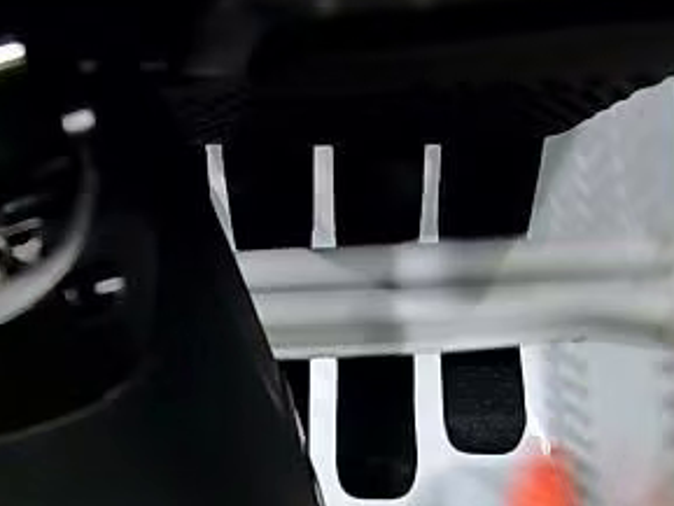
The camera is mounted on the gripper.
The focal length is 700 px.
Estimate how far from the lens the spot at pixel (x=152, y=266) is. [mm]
61 mm

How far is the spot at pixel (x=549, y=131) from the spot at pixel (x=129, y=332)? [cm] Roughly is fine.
5 cm

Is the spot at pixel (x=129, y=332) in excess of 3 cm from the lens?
yes

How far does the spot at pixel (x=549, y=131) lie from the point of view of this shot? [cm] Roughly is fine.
9 cm

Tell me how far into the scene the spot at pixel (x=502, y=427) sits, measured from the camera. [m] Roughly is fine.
0.13 m

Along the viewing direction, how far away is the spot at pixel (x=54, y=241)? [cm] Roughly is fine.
6 cm

